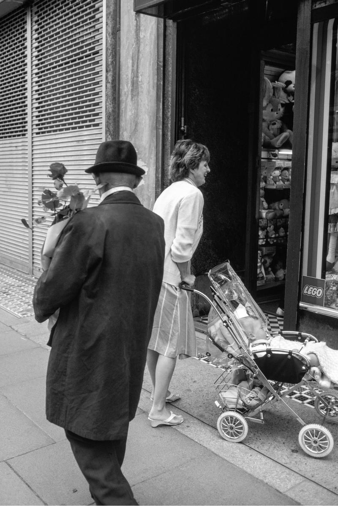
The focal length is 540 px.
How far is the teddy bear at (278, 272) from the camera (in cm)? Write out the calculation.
Endpoints: (277, 261), (282, 280)
Real size ≈ 26.4 cm
Apparent size = √((282 - 277)² + (280 - 261)²) = 20 px
Depth = focal length · real size / apparent size = 540 · 26.4 / 20 = 712.8 cm
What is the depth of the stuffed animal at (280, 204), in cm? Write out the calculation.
Endpoints: (268, 207), (289, 203)
Real size ≈ 28.0 cm
Apparent size = √((289 - 268)² + (207 - 203)²) = 21 px
Depth = focal length · real size / apparent size = 540 · 28.0 / 21 = 720.0 cm
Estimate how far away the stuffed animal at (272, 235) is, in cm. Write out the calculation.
Endpoints: (271, 225), (272, 244)
Real size ≈ 25.6 cm
Apparent size = √((272 - 271)² + (244 - 225)²) = 19 px
Depth = focal length · real size / apparent size = 540 · 25.6 / 19 = 727.6 cm
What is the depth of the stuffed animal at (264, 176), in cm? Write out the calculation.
Endpoints: (264, 165), (264, 185)
Real size ≈ 25.0 cm
Apparent size = 185 - 165 = 20 px
Depth = focal length · real size / apparent size = 540 · 25.0 / 20 = 675.0 cm
